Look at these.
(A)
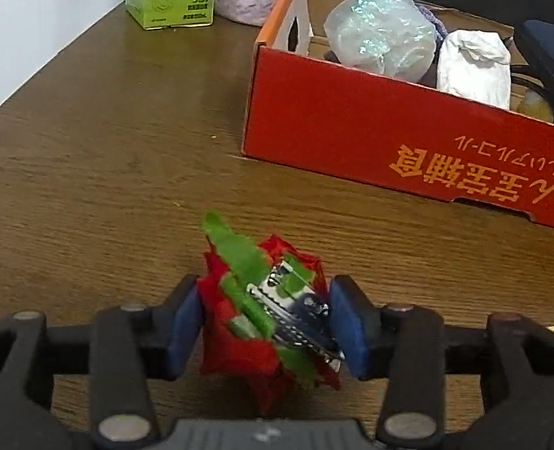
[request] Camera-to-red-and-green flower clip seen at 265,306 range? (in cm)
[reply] 14.1
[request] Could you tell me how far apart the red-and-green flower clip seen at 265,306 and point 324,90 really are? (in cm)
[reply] 14.3
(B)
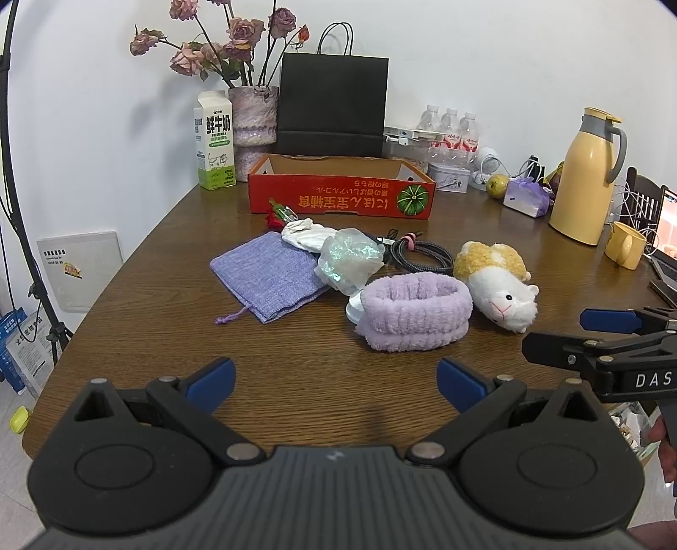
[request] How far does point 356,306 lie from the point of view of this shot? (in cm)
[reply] 29.1
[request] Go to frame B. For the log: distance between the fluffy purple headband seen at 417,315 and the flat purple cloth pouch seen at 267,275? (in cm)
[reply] 16.5
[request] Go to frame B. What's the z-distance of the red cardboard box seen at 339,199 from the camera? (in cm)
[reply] 52.3
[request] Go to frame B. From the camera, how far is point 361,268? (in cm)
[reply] 28.2
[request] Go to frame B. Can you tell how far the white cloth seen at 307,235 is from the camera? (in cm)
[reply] 35.4
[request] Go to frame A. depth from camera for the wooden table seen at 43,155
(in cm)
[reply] 25.5
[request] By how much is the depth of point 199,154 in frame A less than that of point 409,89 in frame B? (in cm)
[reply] 45.5
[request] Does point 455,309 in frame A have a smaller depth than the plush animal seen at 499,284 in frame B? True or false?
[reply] true
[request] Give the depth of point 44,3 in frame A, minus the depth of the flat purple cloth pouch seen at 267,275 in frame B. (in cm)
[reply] 24.1
